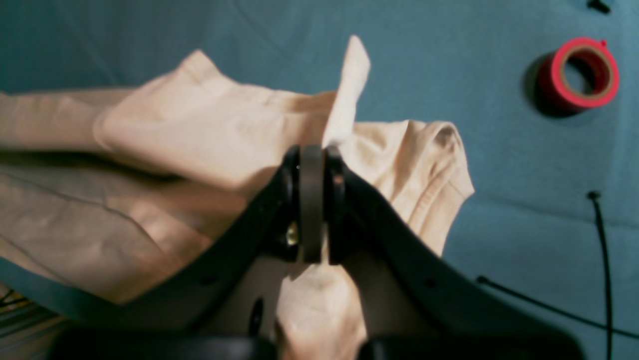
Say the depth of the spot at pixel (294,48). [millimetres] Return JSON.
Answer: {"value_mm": 212}
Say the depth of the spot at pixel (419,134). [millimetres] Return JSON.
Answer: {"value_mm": 189}
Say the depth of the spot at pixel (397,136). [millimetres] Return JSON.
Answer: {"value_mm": 189}
